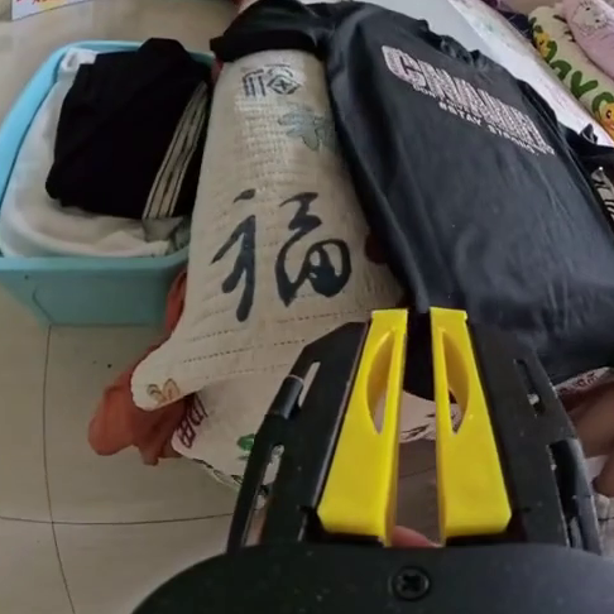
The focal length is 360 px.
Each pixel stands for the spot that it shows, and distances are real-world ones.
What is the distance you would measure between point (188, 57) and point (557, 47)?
1.80 m

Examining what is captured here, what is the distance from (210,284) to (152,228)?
1.211 ft

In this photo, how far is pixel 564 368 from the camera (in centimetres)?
35.1

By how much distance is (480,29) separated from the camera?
0.98 meters

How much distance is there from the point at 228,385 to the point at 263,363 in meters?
0.06

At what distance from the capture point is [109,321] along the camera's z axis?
2.248 ft

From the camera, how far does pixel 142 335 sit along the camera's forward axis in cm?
73.9

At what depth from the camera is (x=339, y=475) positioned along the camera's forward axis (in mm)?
71

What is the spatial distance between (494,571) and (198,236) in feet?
1.01

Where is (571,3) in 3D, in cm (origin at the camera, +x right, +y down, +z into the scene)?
(126.5, -170.6, 110.4)

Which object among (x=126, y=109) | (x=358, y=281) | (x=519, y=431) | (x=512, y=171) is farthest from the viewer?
(x=126, y=109)

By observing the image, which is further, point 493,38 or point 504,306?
point 493,38

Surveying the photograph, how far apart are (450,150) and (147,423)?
45.4cm

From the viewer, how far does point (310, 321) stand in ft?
0.81

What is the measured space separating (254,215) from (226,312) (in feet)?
0.26

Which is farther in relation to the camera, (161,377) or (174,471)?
(174,471)

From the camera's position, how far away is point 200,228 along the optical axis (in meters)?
0.31

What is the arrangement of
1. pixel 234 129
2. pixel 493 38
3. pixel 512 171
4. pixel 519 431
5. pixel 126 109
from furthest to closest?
pixel 493 38
pixel 126 109
pixel 512 171
pixel 234 129
pixel 519 431

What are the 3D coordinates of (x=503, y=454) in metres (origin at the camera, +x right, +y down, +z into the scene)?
(0.040, 0.033, 0.064)

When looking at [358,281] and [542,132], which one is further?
[542,132]

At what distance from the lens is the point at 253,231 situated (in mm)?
274

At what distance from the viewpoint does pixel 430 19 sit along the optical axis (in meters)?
0.71

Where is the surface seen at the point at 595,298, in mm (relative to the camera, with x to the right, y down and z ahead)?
(371, -10, 356)
